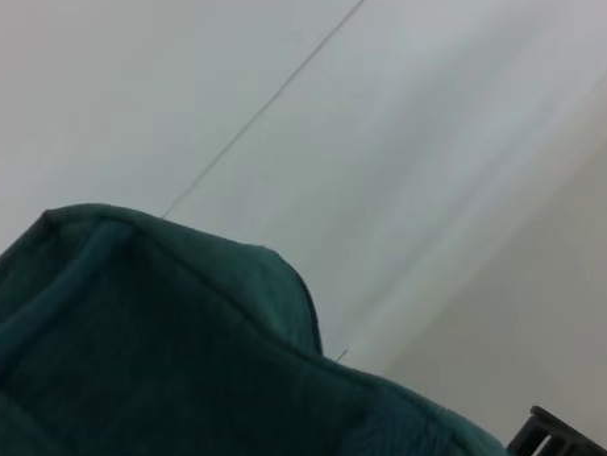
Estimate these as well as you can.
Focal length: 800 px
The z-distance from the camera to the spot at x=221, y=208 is 71.6 centimetres.
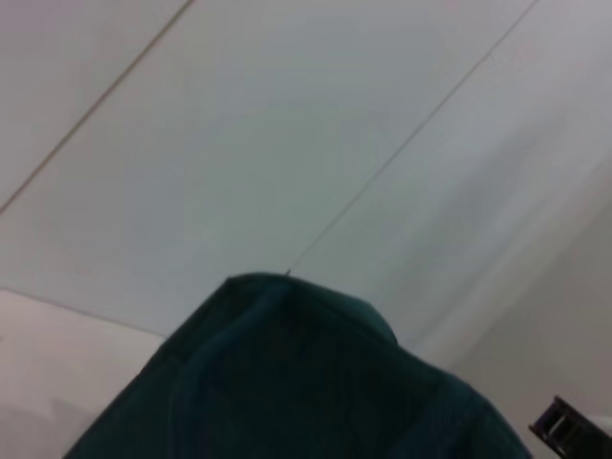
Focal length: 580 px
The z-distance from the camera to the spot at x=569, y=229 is 151.2 centimetres.
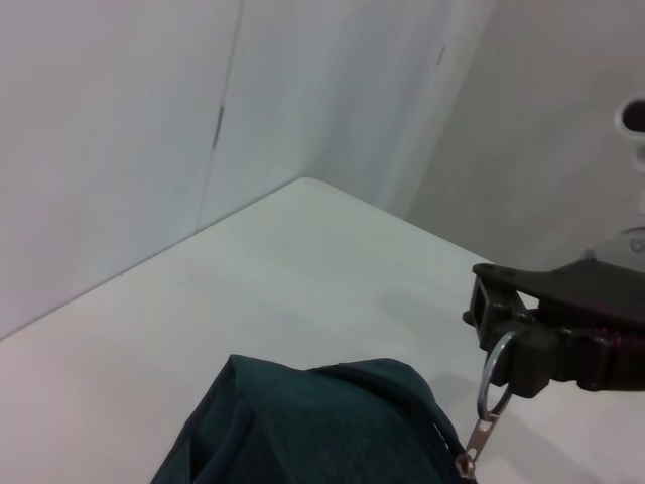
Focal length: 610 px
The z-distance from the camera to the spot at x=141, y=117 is 47.0 centimetres.
